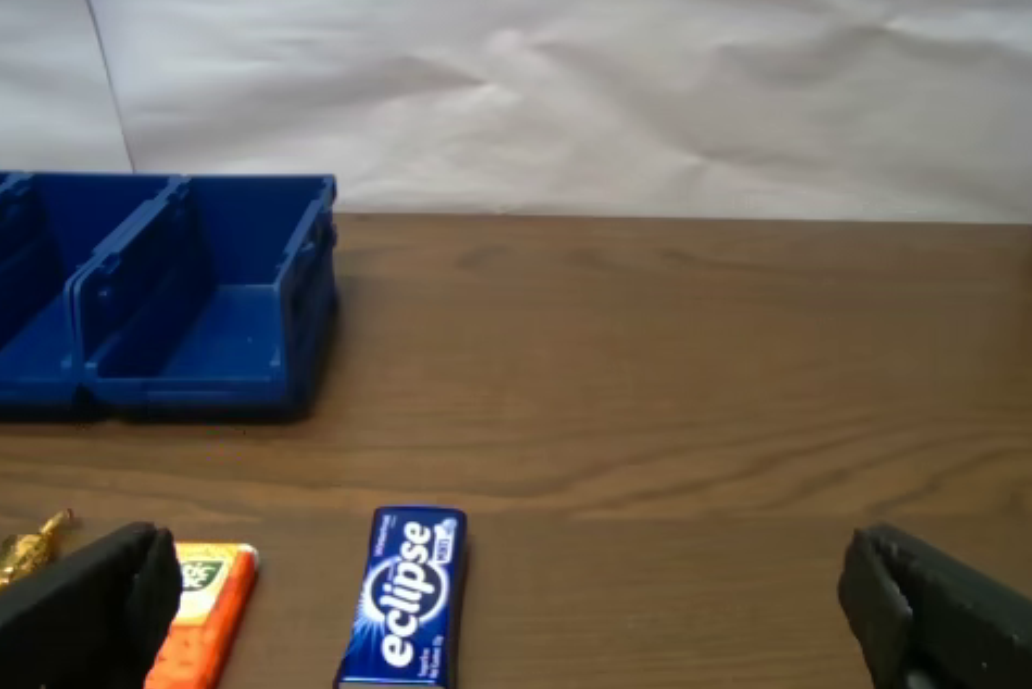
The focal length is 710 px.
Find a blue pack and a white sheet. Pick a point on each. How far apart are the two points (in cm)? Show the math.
Blue pack: pixel (400, 655), depth ≈ 24.2 cm
White sheet: pixel (694, 61), depth ≈ 56.3 cm
Gap in the image plane ≈ 36.0 cm
Depth gap = 56.3 - 24.2 = 32.1 cm
Distance = sqrt(gap in the image plane^2 + depth gap^2) = sqrt(36.0^2 + 32.1^2) = 48.2 cm
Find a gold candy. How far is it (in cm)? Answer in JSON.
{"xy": [29, 550], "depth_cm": 28.6}
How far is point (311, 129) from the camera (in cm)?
57.7
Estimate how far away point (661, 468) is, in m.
0.36
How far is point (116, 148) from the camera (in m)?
0.58
